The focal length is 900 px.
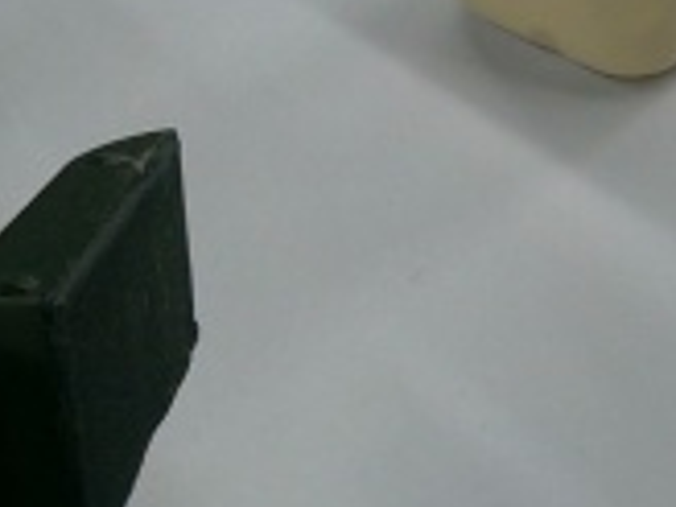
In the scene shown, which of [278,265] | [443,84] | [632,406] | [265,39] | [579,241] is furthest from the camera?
[265,39]

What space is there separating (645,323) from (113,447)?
150 millimetres

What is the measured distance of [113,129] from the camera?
0.948 feet

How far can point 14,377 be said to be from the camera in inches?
2.94

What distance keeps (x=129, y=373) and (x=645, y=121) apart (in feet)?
0.607

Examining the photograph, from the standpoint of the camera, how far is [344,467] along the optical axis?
20.4cm

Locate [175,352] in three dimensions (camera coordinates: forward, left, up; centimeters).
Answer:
(10.0, 1.8, -1.1)

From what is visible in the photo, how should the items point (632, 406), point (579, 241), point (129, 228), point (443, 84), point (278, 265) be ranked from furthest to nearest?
point (443, 84) > point (278, 265) > point (579, 241) > point (632, 406) > point (129, 228)

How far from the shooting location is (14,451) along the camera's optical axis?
3.03 inches

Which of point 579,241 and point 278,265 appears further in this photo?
point 278,265

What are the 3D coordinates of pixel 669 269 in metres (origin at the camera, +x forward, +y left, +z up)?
(0.208, -0.079, -0.004)

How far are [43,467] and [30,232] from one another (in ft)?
0.068

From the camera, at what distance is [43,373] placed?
7.4 cm

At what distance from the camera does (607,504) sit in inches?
7.21

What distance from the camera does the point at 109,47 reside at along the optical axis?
0.314m

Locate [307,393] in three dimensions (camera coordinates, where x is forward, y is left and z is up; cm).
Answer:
(21.7, 0.7, -3.3)

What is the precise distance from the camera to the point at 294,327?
0.749 feet

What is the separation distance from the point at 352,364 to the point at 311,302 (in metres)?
0.022

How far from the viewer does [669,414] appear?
190 mm

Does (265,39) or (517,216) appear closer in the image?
(517,216)

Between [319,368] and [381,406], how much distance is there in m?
0.019

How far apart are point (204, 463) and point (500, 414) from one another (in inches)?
2.75

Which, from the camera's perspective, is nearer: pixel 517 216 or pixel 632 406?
pixel 632 406
